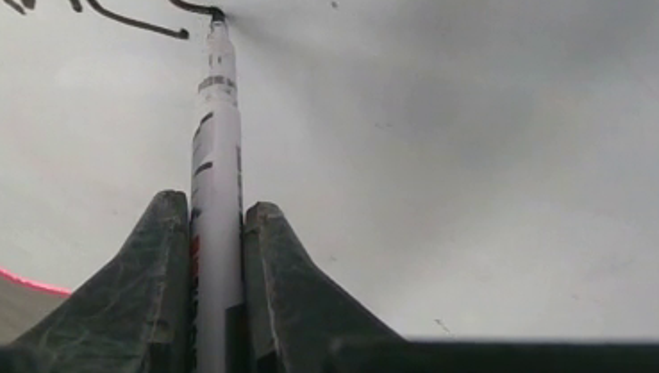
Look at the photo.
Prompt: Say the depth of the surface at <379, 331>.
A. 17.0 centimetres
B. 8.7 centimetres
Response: B. 8.7 centimetres

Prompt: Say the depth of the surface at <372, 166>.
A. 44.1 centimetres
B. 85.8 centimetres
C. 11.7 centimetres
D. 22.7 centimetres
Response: D. 22.7 centimetres

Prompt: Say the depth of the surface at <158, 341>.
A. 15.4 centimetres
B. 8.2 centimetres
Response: B. 8.2 centimetres

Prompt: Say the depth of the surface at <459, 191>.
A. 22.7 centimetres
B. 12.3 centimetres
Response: A. 22.7 centimetres

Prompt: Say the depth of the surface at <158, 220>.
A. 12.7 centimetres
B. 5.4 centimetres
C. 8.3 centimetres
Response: A. 12.7 centimetres

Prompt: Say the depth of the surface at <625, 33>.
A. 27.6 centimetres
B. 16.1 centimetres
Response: B. 16.1 centimetres

